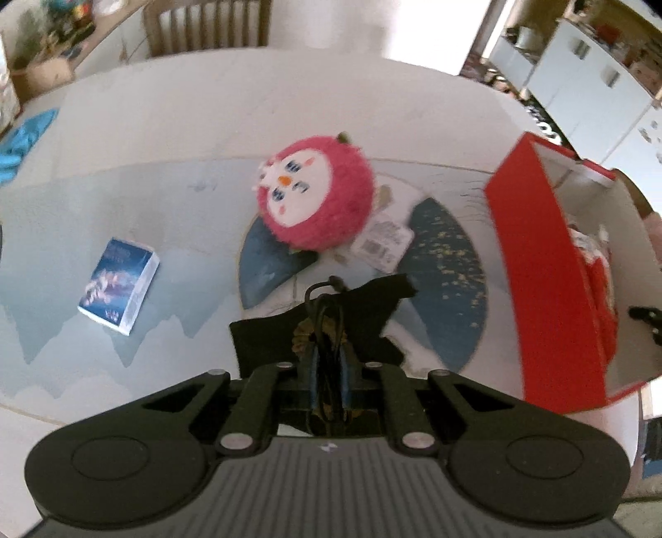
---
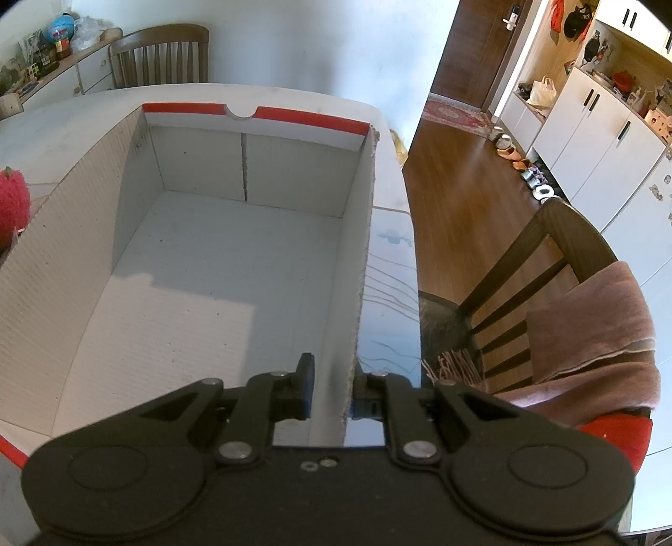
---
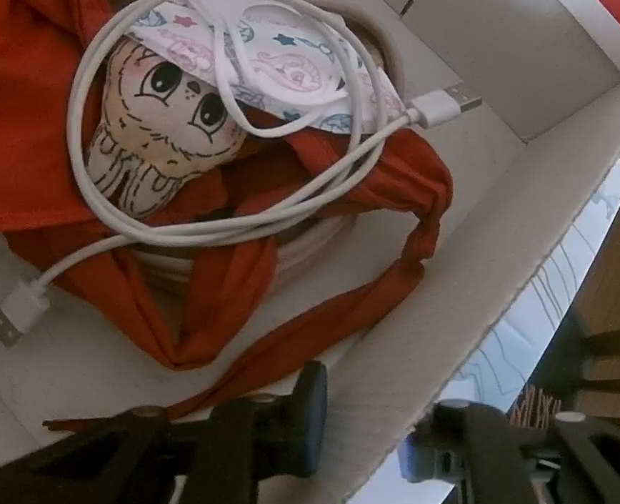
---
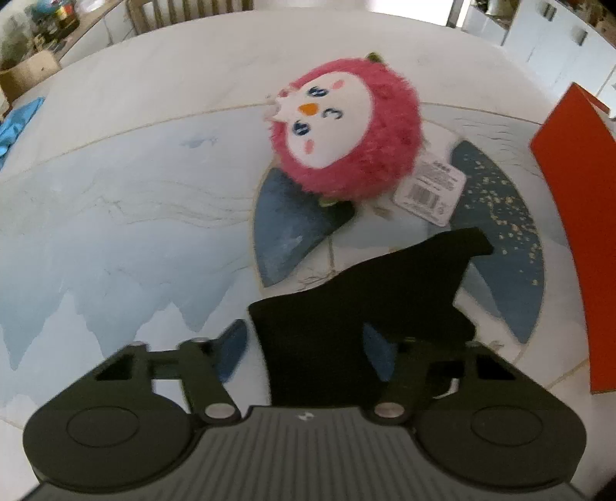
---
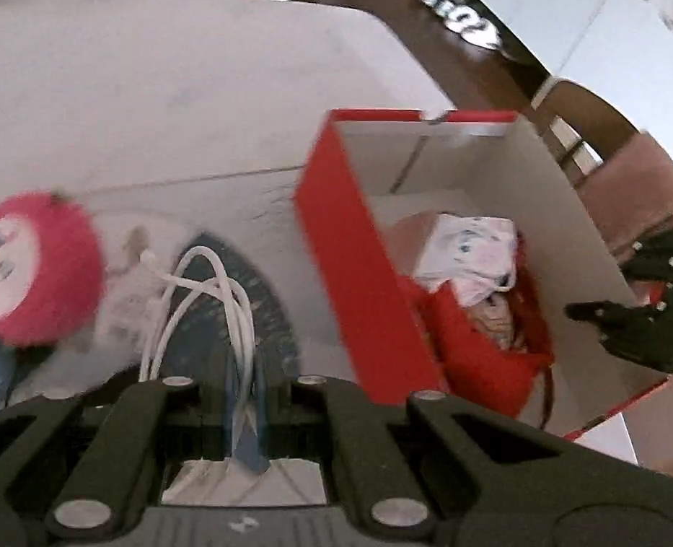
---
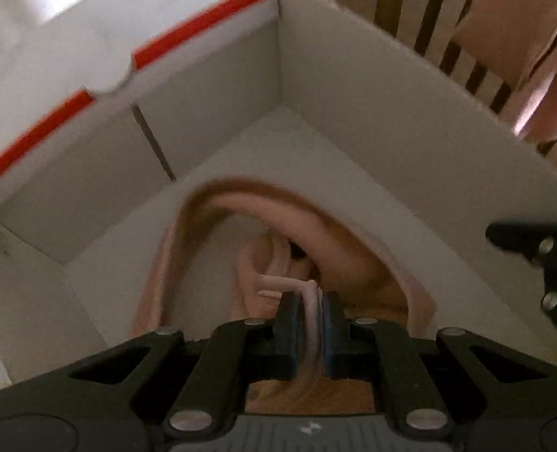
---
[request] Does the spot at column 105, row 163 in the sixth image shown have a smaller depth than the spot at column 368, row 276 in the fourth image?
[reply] No
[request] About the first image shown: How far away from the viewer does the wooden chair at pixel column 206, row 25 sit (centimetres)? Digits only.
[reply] 77.1
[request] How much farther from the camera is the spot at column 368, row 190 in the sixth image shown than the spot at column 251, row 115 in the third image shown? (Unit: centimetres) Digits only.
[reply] 9.4
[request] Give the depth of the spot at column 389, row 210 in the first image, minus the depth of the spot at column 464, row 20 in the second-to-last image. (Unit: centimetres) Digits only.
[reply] -205.2
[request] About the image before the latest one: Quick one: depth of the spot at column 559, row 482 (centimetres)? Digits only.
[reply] 7.0
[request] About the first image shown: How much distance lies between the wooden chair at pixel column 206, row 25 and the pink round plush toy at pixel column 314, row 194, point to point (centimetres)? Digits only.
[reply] 108.1
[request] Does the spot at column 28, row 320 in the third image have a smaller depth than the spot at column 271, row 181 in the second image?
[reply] Yes
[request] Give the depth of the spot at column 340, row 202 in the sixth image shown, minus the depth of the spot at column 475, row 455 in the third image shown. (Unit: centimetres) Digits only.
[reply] 18.4
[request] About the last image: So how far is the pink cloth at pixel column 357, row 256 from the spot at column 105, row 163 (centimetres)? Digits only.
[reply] 14.7
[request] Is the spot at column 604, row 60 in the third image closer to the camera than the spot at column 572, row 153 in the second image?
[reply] Yes
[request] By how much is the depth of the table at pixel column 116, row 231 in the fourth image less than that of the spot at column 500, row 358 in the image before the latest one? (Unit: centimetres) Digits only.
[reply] 15.7
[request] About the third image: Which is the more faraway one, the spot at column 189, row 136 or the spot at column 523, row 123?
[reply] spot at column 523, row 123
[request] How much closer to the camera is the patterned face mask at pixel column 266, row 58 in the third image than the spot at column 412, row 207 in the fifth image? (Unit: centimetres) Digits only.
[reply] 35.5
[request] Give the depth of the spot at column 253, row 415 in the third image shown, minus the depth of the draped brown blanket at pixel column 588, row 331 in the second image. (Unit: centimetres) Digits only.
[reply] -24.1
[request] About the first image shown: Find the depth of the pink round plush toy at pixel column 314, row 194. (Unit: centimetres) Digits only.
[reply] 23.0
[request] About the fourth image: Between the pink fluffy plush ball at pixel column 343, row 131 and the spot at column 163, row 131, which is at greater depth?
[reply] spot at column 163, row 131
